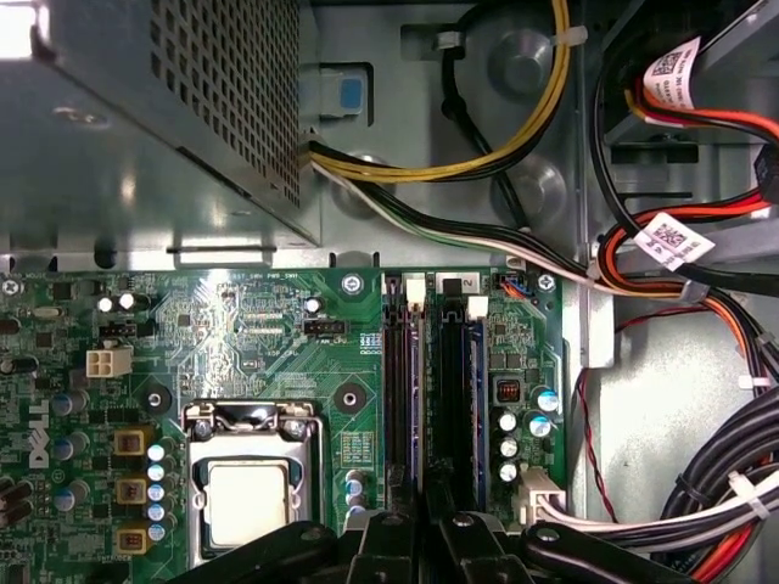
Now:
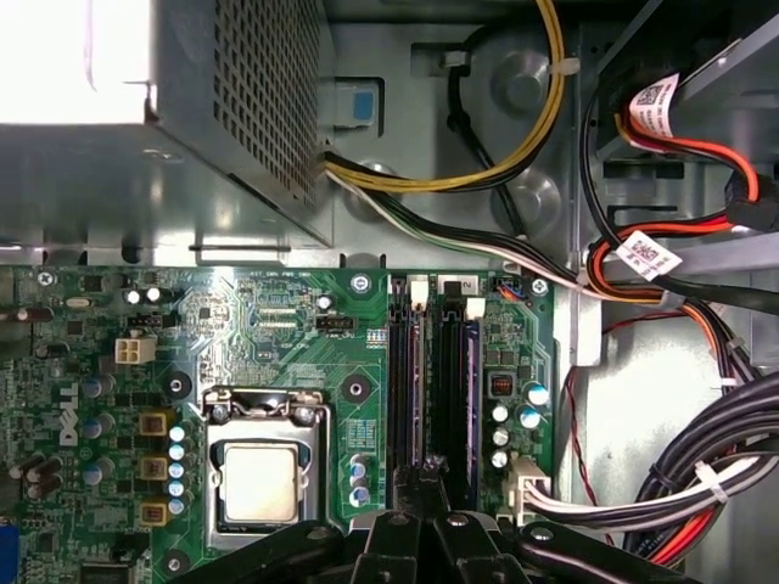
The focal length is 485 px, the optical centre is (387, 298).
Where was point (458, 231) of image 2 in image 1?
[456, 225]
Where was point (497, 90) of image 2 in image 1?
[494, 73]
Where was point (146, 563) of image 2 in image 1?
out of view
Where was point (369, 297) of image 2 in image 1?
[362, 298]
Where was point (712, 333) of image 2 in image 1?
[739, 328]
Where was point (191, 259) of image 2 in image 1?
[169, 262]
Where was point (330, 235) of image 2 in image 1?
[318, 233]
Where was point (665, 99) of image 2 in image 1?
[684, 67]
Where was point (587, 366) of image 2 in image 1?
[599, 368]
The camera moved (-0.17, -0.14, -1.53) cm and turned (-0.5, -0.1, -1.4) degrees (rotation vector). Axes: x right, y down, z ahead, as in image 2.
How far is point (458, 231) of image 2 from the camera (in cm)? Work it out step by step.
Same point in image 1: (456, 225)
Lens distortion: small
Corrected for the turn = (456, 225) rotated by (0.5, 0.1, 1.4) degrees = (459, 222)
Disparity in y = 222 − 231 = -9 px, too small to triangulate
Estimated depth ≈ 19.6 cm
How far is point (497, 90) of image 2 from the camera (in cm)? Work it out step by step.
Same point in image 1: (494, 73)
Lens distortion: small
Corrected for the turn = (494, 73) rotated by (0.5, 0.1, 1.4) degrees = (501, 70)
Disparity in y = 70 − 90 = -20 px
Pixels from centre = 70 − 298 = -228 px
Depth = (focal length × move down − pixels from centre × move ahead) ÷ disparity = (485 × (-0.14) − (-228) × (-1.53)) ÷ (-20) = (-67.9 − 348.84) ÷ (-20) = -416.74 ÷ (-20) = 20.8 cm
